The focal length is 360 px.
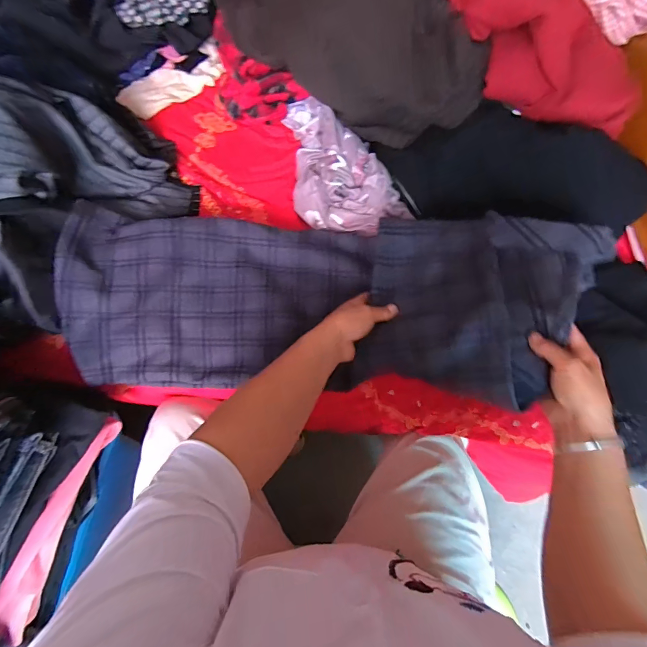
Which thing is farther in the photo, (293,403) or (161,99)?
(161,99)

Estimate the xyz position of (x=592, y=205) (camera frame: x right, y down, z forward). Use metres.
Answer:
(0.398, -0.174, 0.538)

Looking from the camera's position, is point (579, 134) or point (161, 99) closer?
point (579, 134)

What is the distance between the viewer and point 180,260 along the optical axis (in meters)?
0.533

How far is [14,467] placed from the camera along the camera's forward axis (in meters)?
0.391

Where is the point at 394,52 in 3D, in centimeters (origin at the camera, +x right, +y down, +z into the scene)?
(11.2, -43.2, 58.0)

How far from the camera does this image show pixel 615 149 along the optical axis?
540mm

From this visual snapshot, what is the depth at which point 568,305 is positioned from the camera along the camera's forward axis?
42.2cm

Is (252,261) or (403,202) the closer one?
(252,261)

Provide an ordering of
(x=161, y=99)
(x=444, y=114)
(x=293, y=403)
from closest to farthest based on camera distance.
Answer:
(x=293, y=403), (x=444, y=114), (x=161, y=99)

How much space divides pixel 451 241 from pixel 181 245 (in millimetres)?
388

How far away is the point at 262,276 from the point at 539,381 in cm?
38.6

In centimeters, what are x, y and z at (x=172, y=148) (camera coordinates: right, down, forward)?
(-28.4, -32.9, 68.4)

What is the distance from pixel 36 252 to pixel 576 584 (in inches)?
28.13

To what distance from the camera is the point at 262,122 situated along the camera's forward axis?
2.369 ft

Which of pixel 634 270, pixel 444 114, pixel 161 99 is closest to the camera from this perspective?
pixel 634 270

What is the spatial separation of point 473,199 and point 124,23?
76.8 cm

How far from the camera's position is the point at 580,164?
0.532 metres

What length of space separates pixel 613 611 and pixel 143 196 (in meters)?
0.786

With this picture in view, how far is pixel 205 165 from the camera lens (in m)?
0.678

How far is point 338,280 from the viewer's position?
551 millimetres

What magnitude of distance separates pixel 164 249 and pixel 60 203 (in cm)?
18.2

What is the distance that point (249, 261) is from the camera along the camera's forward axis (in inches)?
21.59
